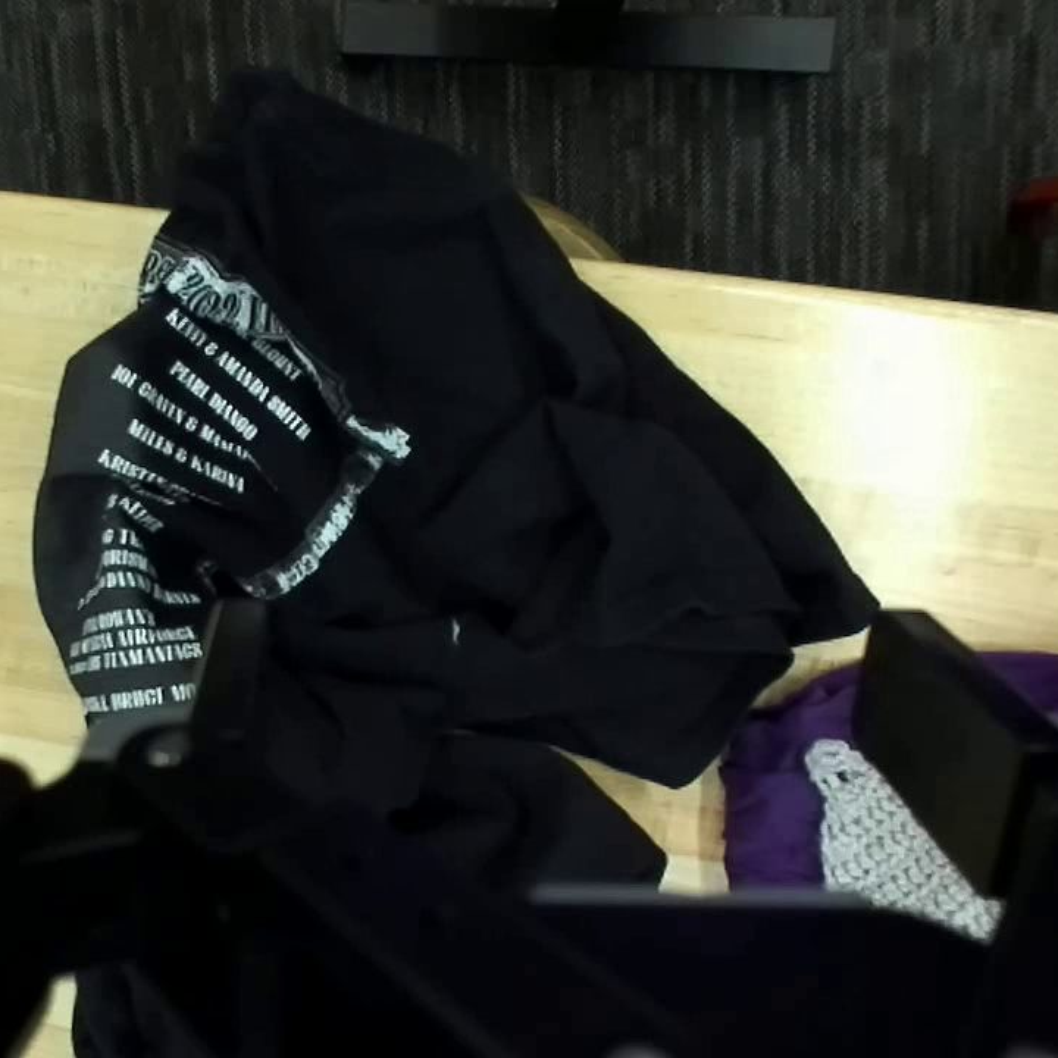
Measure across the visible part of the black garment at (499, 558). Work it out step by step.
True size ~ 30.6 cm
Opposite edges: (100, 338), (751, 697)
Size in the image = sqrt((751 - 100)**2 + (697 - 338)**2) = 743 px
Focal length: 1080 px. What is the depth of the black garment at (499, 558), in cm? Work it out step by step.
Distance from the camera = focal length * true size / size in the image = 1080 * 30.6 / 743 = 44.5 cm
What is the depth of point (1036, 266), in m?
1.38
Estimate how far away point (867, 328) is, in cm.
45.2
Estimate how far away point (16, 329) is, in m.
0.51
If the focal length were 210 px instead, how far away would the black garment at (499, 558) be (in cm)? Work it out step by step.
Distance from the camera = focal length * true size / size in the image = 210 * 30.6 / 743 = 8.6 cm
